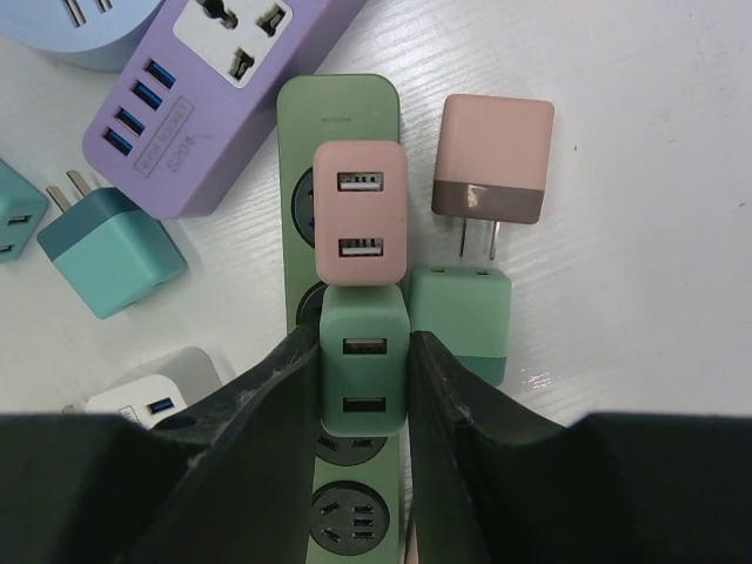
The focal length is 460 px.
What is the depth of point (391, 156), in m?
0.124
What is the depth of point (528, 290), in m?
0.203
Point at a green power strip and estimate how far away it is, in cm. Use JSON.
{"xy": [322, 108], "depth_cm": 16.9}
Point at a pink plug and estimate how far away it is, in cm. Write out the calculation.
Location: (358, 175)
Opposite edges: (360, 141), (360, 286)
Size in pixels = 286 − 141 = 145 px
Physical size ≈ 3.9 cm
Distance from the camera = focal length × physical size ÷ size in pixels = 460 × 3.9 ÷ 145 = 12.4 cm
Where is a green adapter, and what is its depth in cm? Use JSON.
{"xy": [461, 304], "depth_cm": 18.1}
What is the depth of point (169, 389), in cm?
19.8
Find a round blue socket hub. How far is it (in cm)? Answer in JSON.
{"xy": [92, 34], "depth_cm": 17.2}
